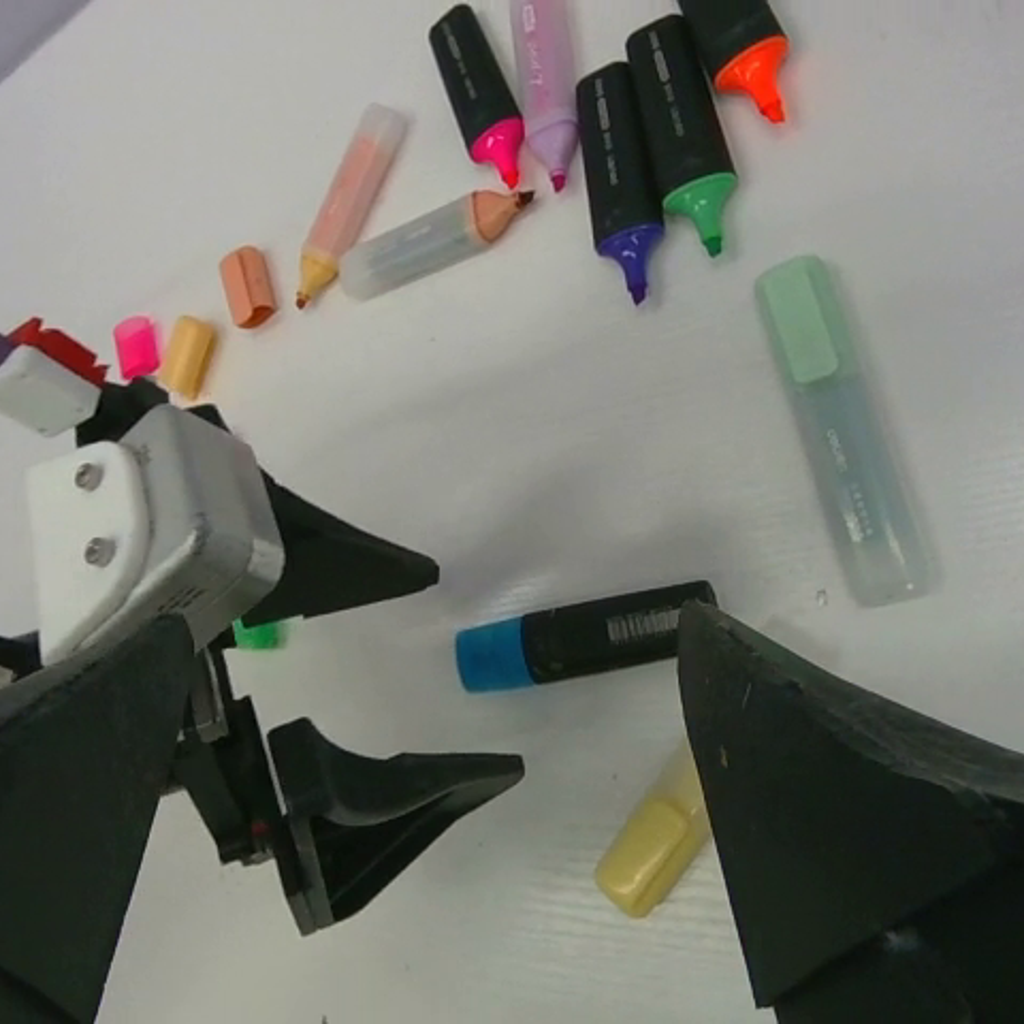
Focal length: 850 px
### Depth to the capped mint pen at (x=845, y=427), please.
10.6 inches.

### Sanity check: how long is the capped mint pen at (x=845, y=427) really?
4.5 inches.

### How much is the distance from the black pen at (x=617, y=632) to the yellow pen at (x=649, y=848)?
2.9 inches.

